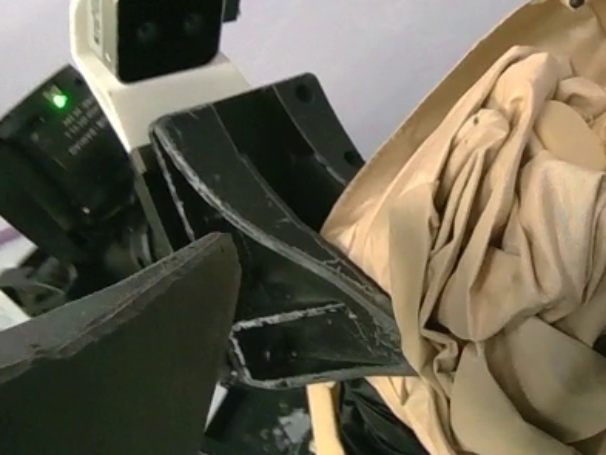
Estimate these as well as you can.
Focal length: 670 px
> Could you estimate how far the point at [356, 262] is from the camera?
Approximately 21.2 cm
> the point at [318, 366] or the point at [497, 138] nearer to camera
The point at [497, 138]
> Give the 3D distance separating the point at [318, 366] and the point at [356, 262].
Approximately 4.2 cm
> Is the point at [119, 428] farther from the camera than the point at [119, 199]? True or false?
False
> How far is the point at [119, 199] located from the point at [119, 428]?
Approximately 21.5 cm
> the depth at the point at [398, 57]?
Approximately 74.6 cm
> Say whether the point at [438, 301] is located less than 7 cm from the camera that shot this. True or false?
False
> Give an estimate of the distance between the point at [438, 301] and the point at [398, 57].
Approximately 63.8 cm
